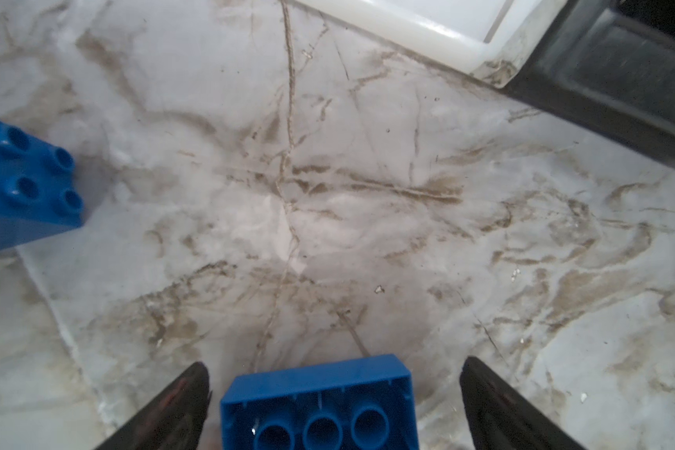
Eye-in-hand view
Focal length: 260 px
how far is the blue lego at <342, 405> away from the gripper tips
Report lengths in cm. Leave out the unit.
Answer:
0.9
